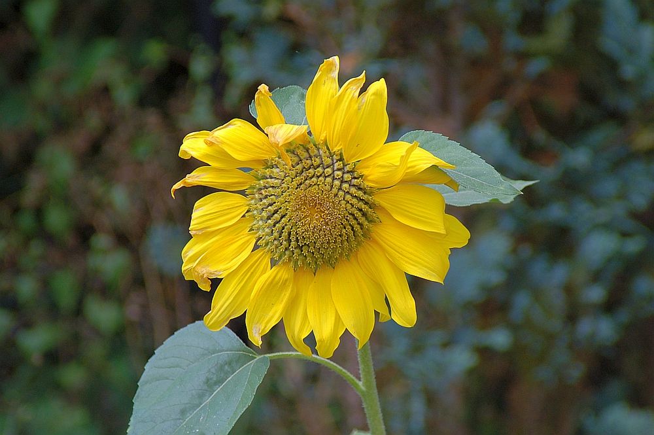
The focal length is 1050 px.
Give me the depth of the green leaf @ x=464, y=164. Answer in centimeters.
55.1 cm.
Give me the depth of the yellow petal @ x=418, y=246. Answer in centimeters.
56.5 cm.
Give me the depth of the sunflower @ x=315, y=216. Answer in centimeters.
59.5 cm.
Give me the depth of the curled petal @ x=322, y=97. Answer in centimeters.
55.9 cm.
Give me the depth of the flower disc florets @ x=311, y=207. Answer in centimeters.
59.8 cm.
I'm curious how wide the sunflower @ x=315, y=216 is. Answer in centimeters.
Approximately 15.2 cm.
